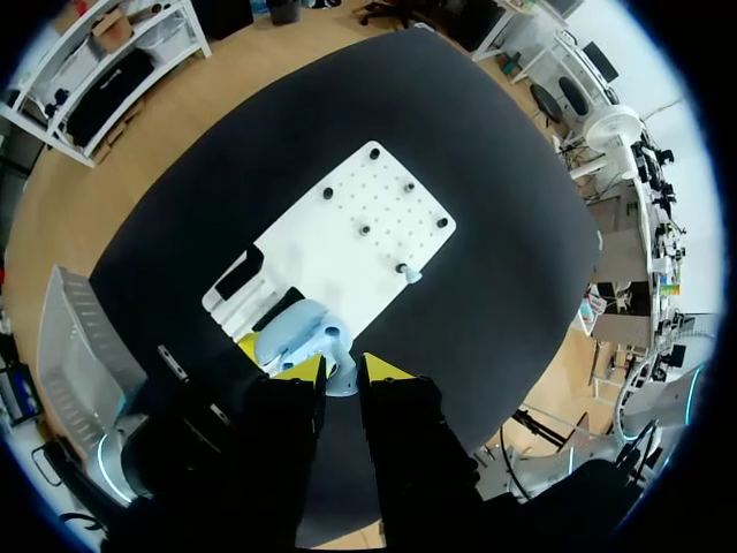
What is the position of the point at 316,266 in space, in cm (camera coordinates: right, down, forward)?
(-4.1, -0.3, 26.9)

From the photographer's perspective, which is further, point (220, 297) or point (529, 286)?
point (529, 286)

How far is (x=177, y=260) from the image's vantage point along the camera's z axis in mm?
251

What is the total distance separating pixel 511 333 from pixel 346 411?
0.27 m

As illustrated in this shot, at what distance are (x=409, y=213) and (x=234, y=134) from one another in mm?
261

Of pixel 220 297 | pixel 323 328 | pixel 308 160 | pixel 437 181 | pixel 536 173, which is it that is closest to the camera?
pixel 323 328

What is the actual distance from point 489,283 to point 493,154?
21.3 cm

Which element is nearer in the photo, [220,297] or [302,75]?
[220,297]

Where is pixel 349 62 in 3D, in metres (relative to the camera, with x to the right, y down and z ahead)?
(-0.005, -0.345, 0.299)

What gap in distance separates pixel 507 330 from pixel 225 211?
16.58 inches

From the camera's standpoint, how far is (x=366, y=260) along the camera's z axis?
0.28m

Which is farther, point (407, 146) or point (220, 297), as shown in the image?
point (407, 146)

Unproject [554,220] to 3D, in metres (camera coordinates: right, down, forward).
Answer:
(0.375, -0.090, 0.332)

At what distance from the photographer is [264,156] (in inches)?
10.78

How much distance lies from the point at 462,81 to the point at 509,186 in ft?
0.75

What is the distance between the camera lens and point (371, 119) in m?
0.29

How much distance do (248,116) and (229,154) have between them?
0.219ft

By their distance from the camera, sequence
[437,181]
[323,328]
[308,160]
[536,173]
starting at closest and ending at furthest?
[323,328] → [308,160] → [437,181] → [536,173]

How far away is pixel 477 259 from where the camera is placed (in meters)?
0.30

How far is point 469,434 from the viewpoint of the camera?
287 mm

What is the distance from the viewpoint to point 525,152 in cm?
33.3

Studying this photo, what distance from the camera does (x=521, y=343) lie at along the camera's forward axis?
1.010 ft

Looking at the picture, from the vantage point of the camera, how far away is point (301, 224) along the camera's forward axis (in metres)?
0.27
